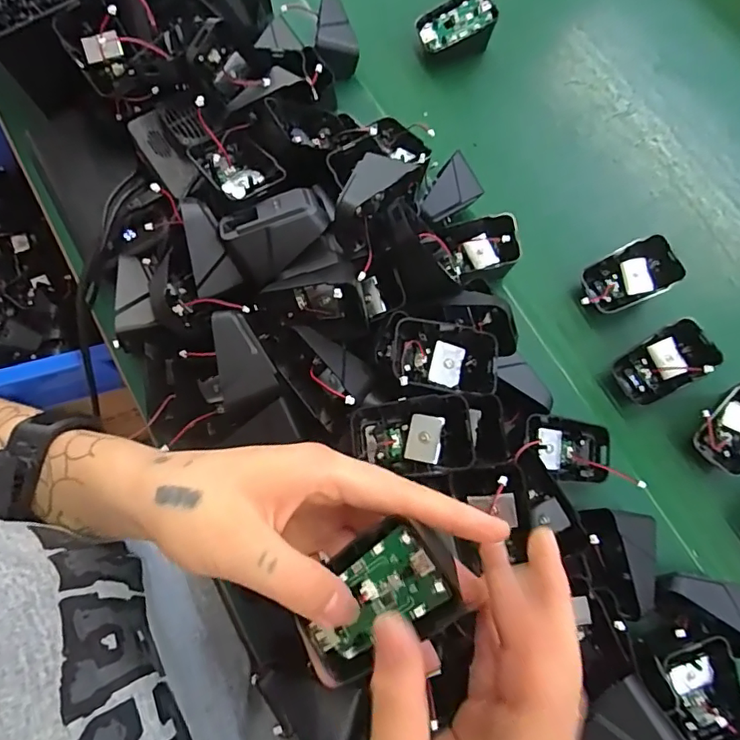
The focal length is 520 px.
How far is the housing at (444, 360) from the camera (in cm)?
33.8
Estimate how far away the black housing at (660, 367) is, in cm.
40.0
